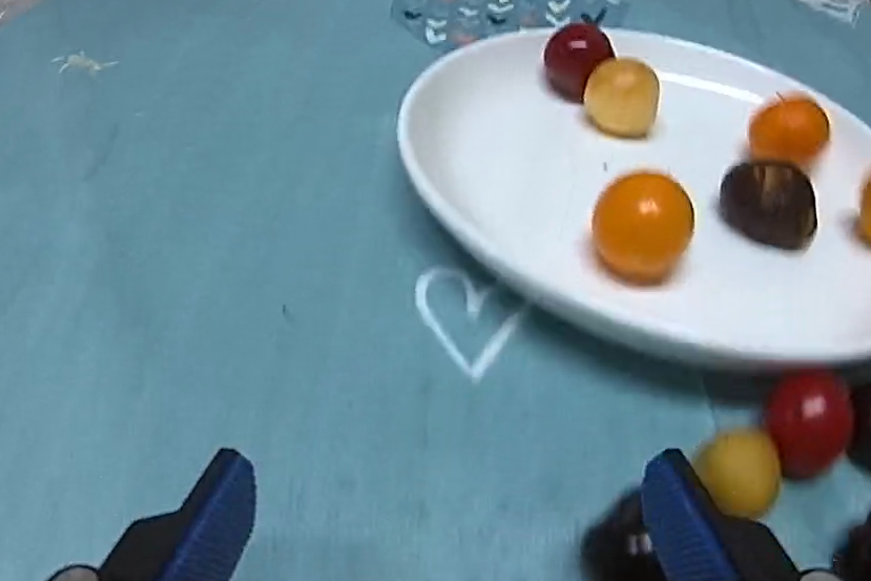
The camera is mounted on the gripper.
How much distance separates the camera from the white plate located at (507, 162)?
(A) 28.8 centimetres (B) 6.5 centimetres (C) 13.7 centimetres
(A)
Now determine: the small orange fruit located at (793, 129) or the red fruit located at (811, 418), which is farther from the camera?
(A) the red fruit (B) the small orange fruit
(B)
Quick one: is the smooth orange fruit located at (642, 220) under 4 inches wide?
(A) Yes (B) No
(A)
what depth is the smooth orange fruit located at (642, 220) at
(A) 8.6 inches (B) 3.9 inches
(A)
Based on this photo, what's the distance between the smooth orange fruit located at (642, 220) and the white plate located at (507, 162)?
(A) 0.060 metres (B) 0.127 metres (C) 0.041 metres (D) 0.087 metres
(D)
